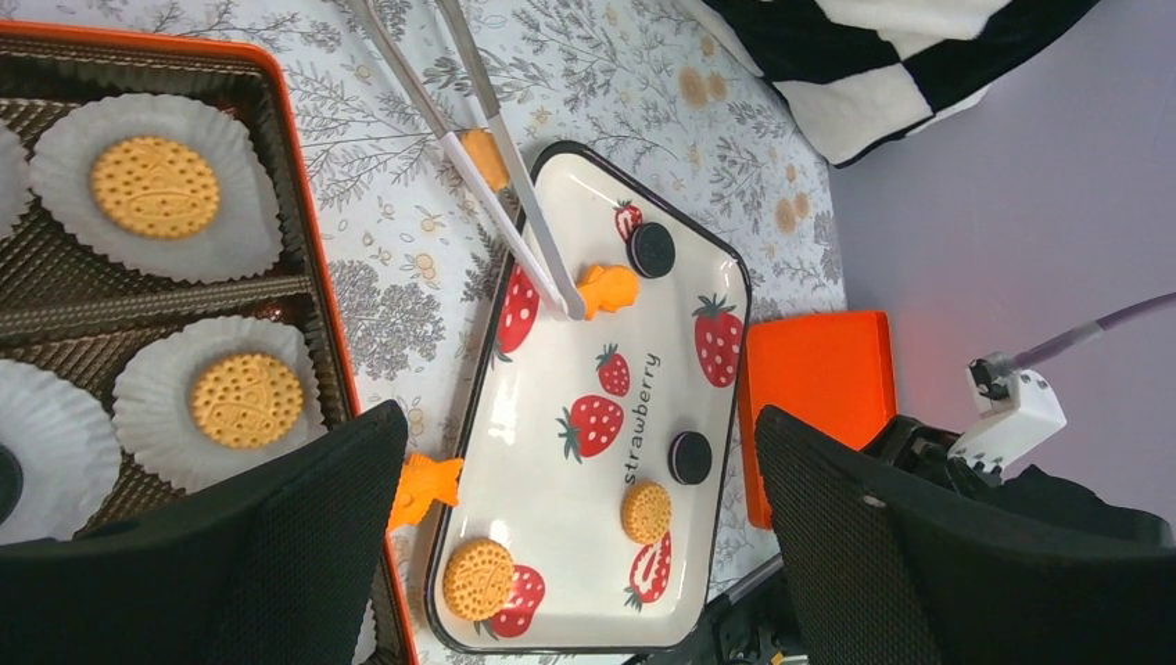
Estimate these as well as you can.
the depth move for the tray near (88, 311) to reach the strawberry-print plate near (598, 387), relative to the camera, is farther
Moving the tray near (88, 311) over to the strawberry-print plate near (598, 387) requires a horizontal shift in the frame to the right.
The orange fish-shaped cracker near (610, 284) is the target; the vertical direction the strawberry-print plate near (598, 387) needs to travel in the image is up.
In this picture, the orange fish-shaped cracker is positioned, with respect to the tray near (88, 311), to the right.
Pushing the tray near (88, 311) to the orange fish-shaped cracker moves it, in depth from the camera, farther
